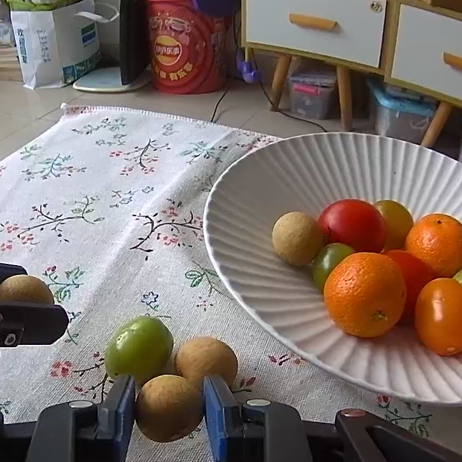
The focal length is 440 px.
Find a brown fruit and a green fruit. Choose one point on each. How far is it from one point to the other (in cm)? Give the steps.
Brown fruit: at (205, 360), depth ≈ 17.8 cm
Green fruit: at (138, 346), depth ≈ 18.5 cm
Gap in the image plane ≈ 2.9 cm
Depth gap = 18.5 − 17.8 = 0.7 cm
Distance = √(gap in the image plane² + depth gap²) = √(2.9² + 0.7²) = 3.0 cm
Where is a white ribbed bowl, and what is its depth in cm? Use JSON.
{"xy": [295, 167], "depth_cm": 25.8}
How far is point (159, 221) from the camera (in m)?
0.269
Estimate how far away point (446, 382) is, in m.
0.142
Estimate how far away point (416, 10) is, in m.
0.706
